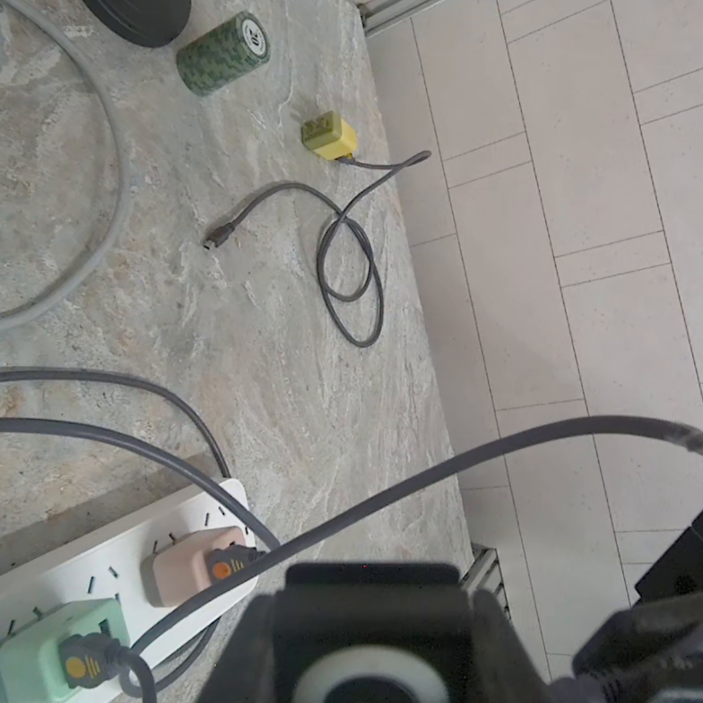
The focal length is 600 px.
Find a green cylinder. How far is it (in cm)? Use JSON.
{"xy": [222, 52], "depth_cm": 45.9}
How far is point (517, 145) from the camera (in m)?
0.783
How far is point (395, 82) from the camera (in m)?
0.856
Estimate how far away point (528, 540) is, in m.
0.803
